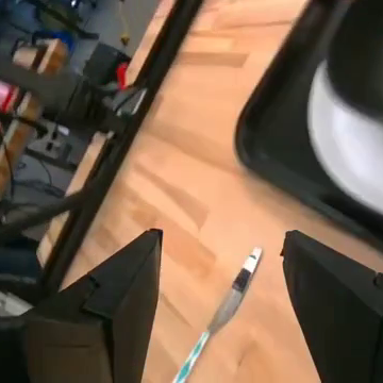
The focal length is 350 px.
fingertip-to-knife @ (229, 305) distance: 0.288 m
